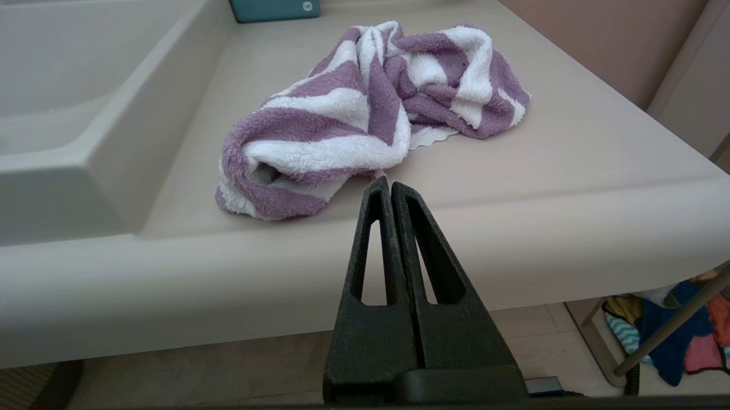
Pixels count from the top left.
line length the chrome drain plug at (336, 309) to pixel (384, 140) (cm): not in the image
